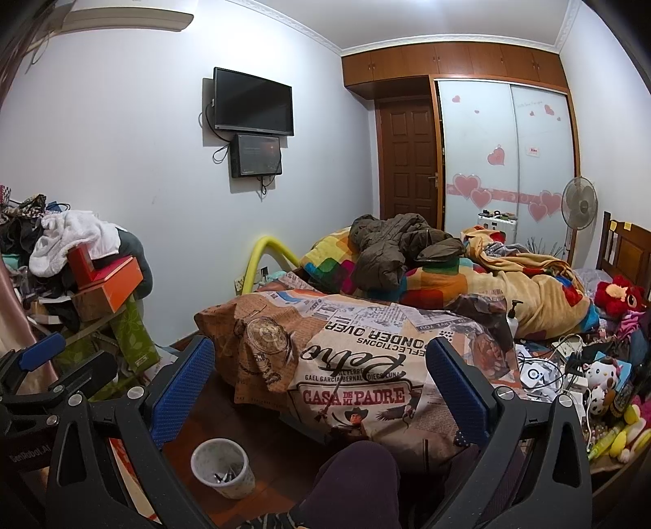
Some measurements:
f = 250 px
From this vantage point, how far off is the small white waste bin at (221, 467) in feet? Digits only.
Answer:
2.1
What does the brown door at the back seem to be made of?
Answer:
Wood
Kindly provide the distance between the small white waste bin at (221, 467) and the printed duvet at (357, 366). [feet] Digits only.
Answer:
2.2
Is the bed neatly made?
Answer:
No, it's messy
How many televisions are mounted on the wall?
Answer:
One
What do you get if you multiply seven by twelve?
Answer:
84
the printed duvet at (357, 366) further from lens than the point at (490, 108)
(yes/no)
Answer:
No
